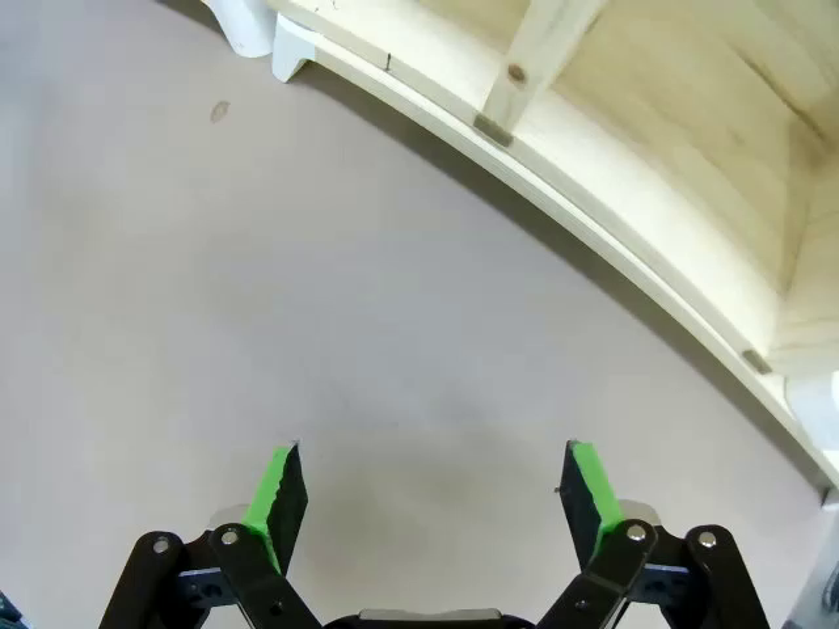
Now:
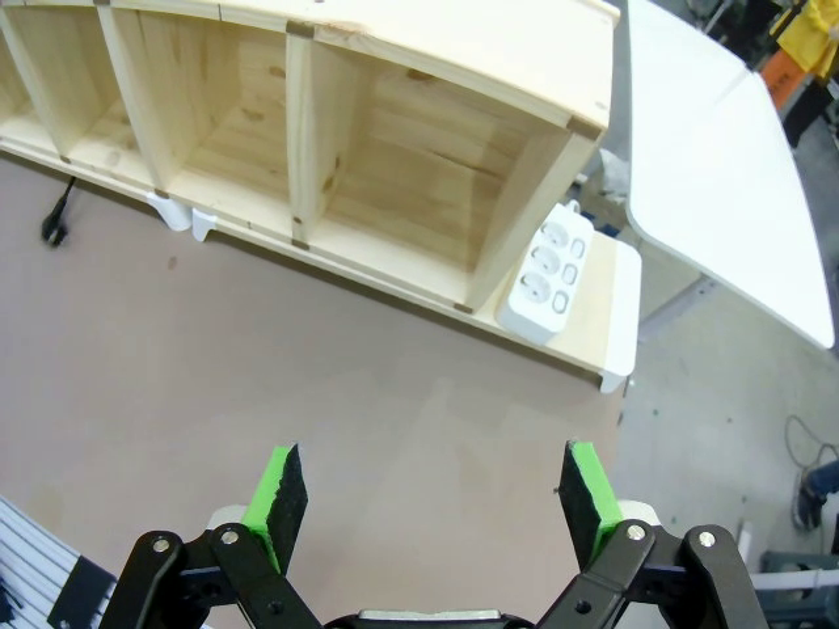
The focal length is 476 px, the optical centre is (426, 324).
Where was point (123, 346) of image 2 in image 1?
[93, 254]
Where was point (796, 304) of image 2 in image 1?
out of view
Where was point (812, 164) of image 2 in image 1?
out of view
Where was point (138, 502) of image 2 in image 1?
[77, 544]
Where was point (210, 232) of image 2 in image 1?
[304, 66]
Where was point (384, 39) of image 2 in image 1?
out of view
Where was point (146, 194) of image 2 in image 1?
out of view
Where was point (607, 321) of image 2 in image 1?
out of view
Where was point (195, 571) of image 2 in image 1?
on the gripper
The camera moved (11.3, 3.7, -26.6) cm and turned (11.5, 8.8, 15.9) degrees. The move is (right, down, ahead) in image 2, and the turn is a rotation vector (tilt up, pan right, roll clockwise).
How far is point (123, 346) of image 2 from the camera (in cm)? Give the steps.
Match in image 1: (93, 254)
Lens distortion: too large to triangulate
Depth ≈ 46.6 cm
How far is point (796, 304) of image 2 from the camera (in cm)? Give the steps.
Match in image 1: out of view, so can't triangulate
Depth ≈ 77.9 cm
